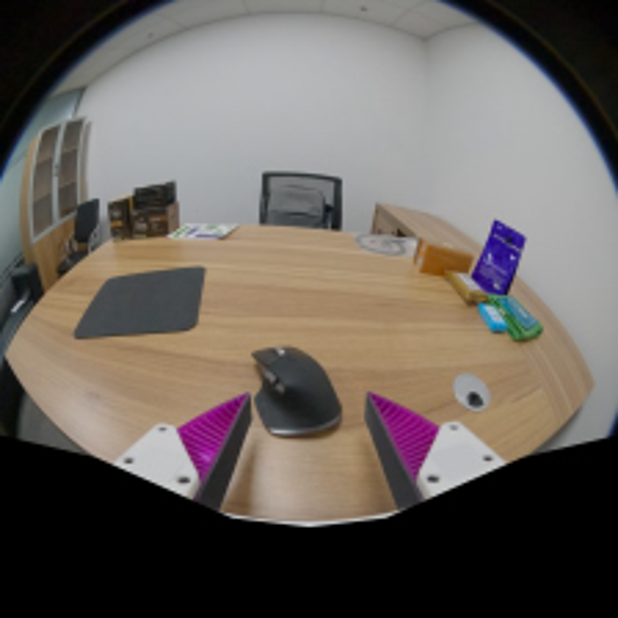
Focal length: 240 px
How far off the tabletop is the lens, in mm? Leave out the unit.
226

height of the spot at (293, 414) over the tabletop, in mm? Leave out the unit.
16

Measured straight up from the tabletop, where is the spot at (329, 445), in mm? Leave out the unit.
0

